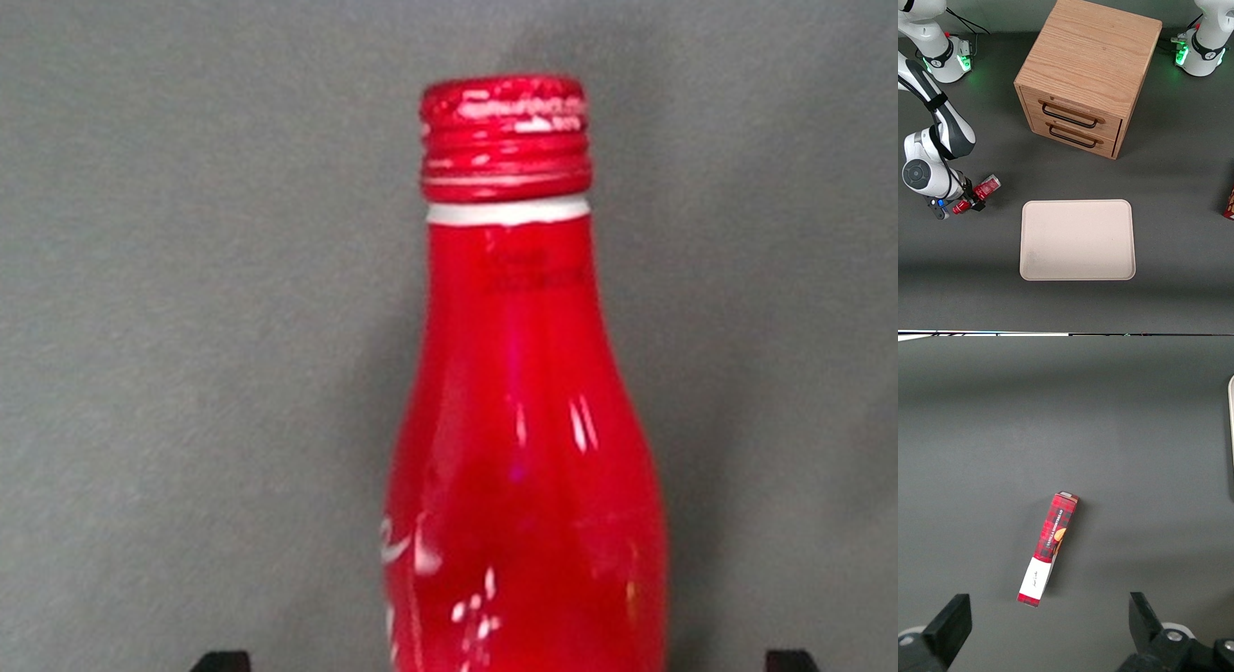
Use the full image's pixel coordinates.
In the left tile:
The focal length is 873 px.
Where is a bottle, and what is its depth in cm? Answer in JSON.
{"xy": [526, 528], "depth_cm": 12.3}
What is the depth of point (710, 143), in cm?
16.1
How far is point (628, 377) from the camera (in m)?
0.171
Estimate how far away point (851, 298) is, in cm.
17.0
